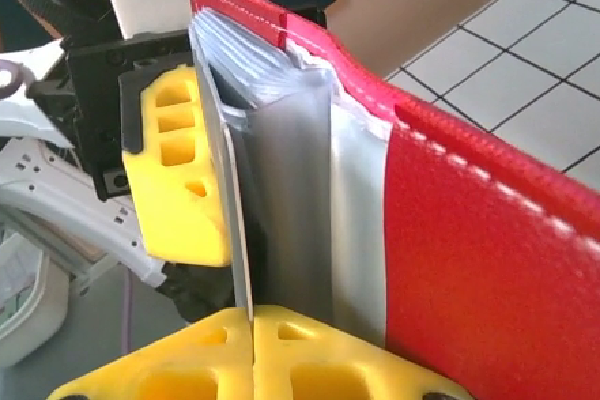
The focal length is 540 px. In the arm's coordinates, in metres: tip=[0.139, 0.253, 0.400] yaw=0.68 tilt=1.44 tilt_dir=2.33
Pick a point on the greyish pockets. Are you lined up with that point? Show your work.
Greyish pockets: at (302, 174)
Going straight down, the gripper lands: below the image
Offset right in the image ≈ 0.022 m
Offset up in the image ≈ 0.011 m
Image right, in the arm's axes = (cos(yaw), sin(yaw)) = (cos(0.68), sin(0.68)) = (0.778, 0.629)
Image up, in the arm's axes = (-sin(yaw), cos(yaw)) = (-0.629, 0.778)
Move = offset right × image right + offset up × image up = 0.022 × (0.778, 0.629) + 0.011 × (-0.629, 0.778) = (0.010, 0.022) m
New position = tip + move = (0.139, 0.253) + (0.010, 0.022) = (0.149, 0.275) m
Length of the move = √(0.010² + 0.022²) = 0.024 m
Lined up (within 0.02 m)? 0.024 ≥ 0.02, so no
